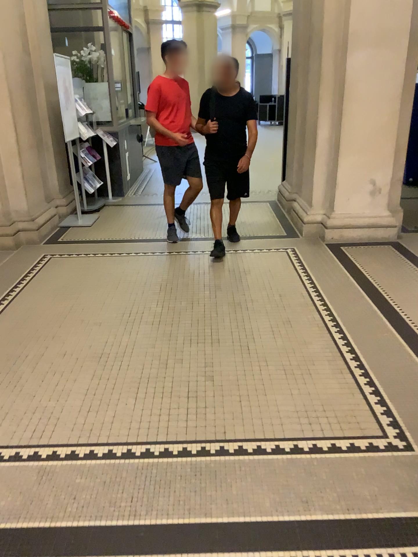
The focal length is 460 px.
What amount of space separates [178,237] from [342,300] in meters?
2.05

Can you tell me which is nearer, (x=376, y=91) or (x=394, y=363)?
(x=394, y=363)

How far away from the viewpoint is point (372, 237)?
4.54 meters

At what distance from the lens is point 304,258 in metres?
4.16

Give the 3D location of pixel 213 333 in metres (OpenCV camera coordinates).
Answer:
(0.03, 0.39, 2.94)

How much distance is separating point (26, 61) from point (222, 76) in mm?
2090

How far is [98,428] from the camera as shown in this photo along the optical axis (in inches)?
83.3

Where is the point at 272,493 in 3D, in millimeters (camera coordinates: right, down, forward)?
(243, 840, 1753)

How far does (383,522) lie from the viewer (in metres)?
1.62

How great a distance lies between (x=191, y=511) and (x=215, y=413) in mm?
548

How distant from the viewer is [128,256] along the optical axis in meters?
4.33

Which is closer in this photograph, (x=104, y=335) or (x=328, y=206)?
(x=104, y=335)

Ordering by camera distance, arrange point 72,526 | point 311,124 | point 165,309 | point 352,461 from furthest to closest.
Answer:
1. point 311,124
2. point 165,309
3. point 352,461
4. point 72,526

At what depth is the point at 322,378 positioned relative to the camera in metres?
2.45

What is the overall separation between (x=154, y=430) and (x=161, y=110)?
313 centimetres

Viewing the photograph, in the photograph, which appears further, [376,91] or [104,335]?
[376,91]

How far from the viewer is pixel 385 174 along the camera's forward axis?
14.6 feet

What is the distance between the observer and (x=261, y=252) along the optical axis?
4.35 metres

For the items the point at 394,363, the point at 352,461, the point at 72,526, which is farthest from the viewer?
the point at 394,363

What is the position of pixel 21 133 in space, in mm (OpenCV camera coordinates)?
(-1830, -1373, 4543)

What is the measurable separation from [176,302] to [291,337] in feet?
3.01

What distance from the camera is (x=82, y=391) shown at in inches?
93.9

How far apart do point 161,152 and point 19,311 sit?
2109mm
